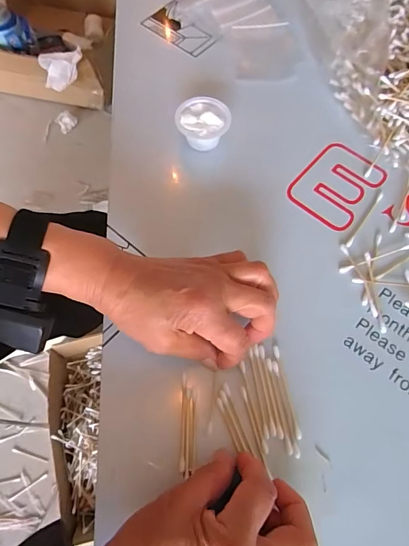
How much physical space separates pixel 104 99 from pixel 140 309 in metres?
0.90

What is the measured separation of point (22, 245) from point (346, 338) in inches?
10.24

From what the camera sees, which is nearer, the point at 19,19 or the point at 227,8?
the point at 227,8

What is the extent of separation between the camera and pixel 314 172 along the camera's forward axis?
0.39 metres

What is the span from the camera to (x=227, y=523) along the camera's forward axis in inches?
8.70

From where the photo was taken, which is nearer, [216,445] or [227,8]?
[216,445]

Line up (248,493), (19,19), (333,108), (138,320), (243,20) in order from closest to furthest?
(248,493) < (138,320) < (333,108) < (243,20) < (19,19)

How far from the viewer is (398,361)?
1.053 feet

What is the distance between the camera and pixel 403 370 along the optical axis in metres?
0.32

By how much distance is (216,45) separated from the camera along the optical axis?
464mm

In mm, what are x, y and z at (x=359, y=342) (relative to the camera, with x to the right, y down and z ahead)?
(130, 58, 328)

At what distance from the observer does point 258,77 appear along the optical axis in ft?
1.46

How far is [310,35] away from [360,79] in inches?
3.38

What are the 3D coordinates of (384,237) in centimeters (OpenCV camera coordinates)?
(16.8, -3.3, 36.5)

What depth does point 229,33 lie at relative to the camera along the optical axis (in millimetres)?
470

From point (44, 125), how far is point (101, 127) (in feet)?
0.53

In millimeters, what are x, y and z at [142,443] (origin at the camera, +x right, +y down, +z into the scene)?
(-47, 129, 296)

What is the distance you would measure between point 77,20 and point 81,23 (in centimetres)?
2.0

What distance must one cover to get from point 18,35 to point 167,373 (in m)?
0.99

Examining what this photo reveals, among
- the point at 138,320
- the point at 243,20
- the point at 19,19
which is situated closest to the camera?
the point at 138,320

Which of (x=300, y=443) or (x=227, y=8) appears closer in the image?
(x=300, y=443)

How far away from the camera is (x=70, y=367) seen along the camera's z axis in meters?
0.76

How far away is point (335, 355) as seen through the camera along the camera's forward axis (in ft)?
1.07
